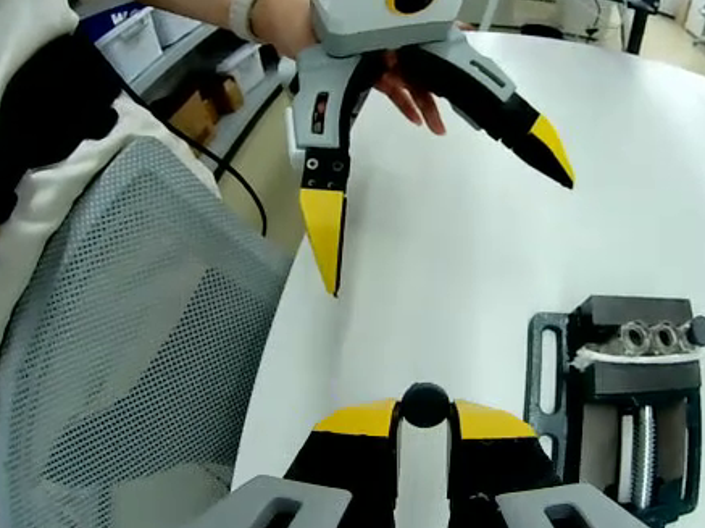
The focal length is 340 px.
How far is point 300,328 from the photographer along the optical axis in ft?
0.816

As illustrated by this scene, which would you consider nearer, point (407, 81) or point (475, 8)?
point (407, 81)

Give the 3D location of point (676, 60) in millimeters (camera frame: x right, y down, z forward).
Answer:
(2792, -1810, 1566)

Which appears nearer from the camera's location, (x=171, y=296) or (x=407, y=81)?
(x=407, y=81)

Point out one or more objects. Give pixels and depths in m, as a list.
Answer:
- open vial (638, 339): 0.138 m
- rubber stopper (426, 406): 0.118 m

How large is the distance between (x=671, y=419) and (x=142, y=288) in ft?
1.178

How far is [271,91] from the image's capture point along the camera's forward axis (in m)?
1.764

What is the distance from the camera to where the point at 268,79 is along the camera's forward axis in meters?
1.836

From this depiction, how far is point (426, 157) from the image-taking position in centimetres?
31.2

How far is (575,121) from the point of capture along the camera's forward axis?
30.0 centimetres

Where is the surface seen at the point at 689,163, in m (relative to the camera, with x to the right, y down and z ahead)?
(0.376, -0.109, 0.232)

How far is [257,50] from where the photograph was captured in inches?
65.79

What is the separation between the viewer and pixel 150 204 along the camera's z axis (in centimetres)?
20.9

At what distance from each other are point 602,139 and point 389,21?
0.942 ft

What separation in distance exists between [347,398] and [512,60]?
481 mm

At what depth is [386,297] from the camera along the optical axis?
0.246m

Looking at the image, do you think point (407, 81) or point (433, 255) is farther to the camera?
point (433, 255)

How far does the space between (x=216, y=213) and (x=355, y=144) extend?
0.171 m
